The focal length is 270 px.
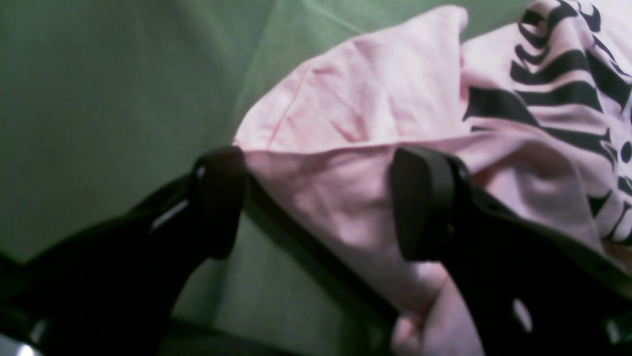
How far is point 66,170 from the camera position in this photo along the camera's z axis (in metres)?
0.138

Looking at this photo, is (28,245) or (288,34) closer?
(28,245)

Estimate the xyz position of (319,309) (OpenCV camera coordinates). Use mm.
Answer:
(-1, 71, 148)

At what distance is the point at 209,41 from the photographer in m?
0.165

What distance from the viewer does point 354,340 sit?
5.80 inches

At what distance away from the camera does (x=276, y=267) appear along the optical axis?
0.150 metres

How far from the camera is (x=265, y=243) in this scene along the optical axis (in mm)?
151

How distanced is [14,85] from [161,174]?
91mm

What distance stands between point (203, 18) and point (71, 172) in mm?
116

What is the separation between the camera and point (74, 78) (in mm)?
147

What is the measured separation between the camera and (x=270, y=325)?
14.4 cm

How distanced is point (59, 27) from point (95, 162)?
0.085 m

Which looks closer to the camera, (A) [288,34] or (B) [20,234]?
(B) [20,234]

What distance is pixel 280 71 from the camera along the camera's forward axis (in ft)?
0.565

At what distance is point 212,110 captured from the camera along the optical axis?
15.8cm

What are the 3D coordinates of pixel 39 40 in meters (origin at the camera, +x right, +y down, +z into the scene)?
(-0.159, -0.079, 0.147)

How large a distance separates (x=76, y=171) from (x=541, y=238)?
194 millimetres

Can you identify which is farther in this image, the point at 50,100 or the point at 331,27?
the point at 331,27

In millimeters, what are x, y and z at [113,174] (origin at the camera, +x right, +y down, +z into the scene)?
(-111, -3, 142)

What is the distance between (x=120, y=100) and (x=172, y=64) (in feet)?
0.116

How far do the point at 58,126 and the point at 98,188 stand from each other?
41mm
